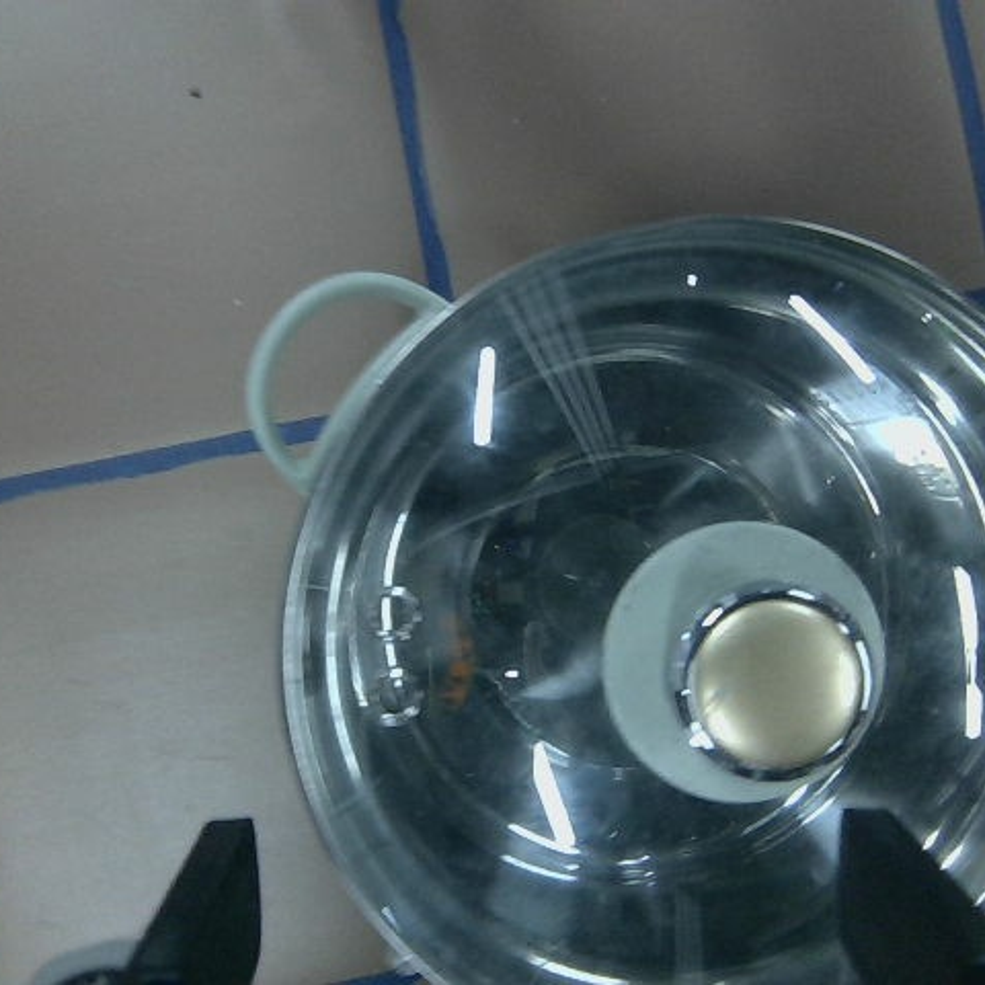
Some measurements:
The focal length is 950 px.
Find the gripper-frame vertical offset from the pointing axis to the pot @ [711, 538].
0.037 metres up
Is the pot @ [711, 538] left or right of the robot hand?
right
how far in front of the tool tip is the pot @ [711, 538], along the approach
0.085 metres
